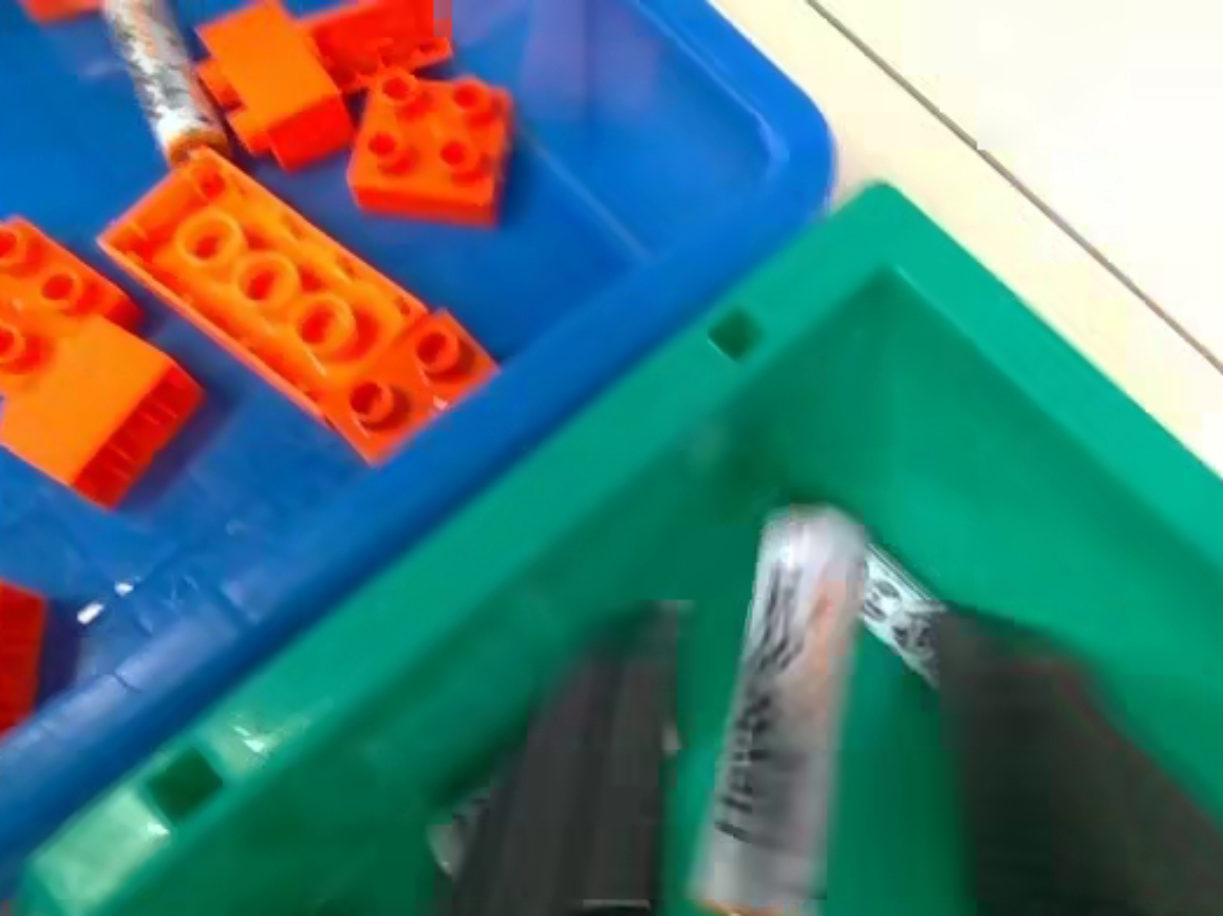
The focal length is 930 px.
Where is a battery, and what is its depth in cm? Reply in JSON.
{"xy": [186, 122], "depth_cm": 19.8}
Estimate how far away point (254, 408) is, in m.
0.193
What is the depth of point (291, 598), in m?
0.125
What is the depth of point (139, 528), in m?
0.183
